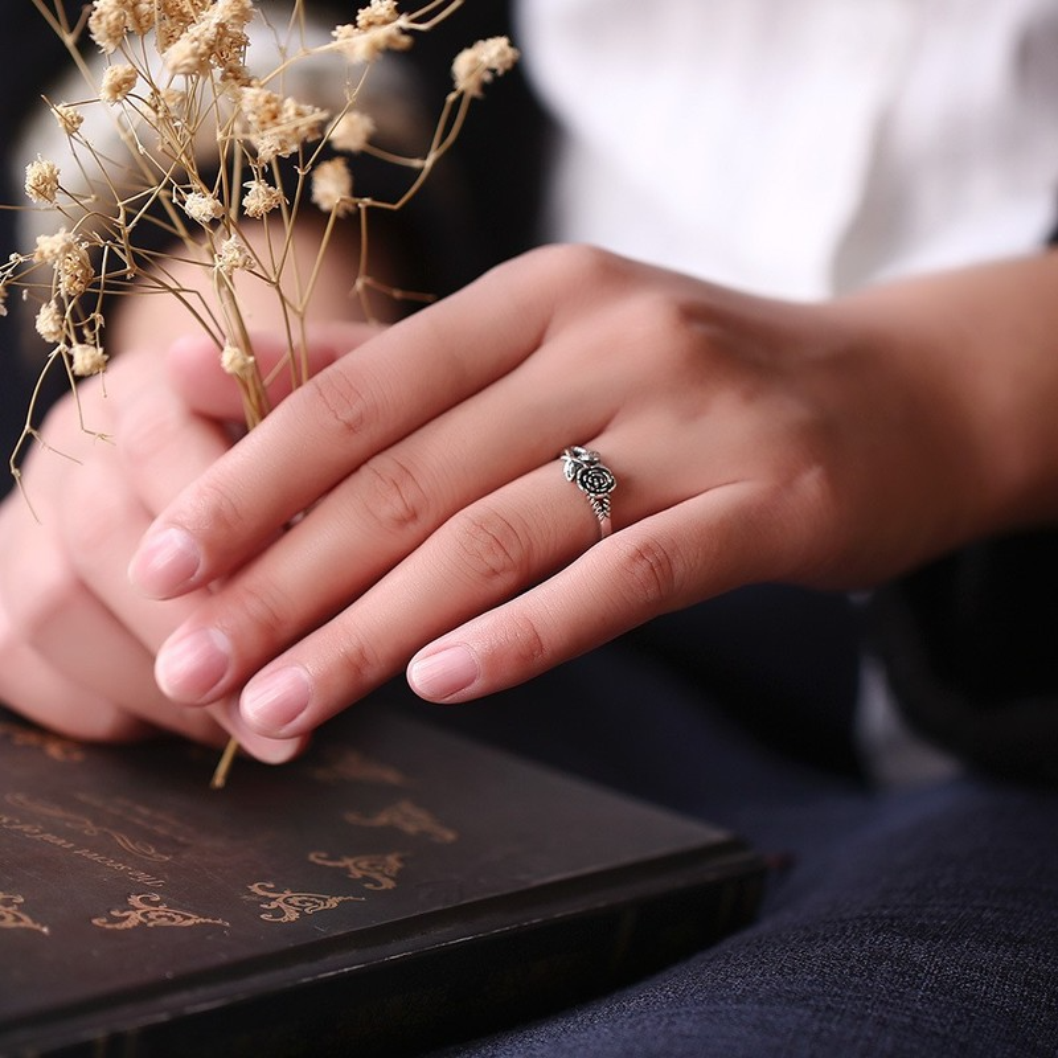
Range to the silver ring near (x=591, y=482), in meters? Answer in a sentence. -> The distance from the camera to the silver ring near (x=591, y=482) is 0.304 meters.
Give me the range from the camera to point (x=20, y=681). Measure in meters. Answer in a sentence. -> From where the picture was taken, point (x=20, y=681) is about 0.339 meters away.
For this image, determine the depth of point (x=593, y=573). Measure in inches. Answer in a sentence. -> The distance from the camera to point (x=593, y=573) is 11.5 inches.
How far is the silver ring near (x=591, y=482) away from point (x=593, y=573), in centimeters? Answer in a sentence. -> The vector from the silver ring near (x=591, y=482) to point (x=593, y=573) has a length of 1.9 centimeters.
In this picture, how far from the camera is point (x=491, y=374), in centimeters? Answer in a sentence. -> From the viewpoint of this photo, point (x=491, y=374) is 31.3 centimeters away.
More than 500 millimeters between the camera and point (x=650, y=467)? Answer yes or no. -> No
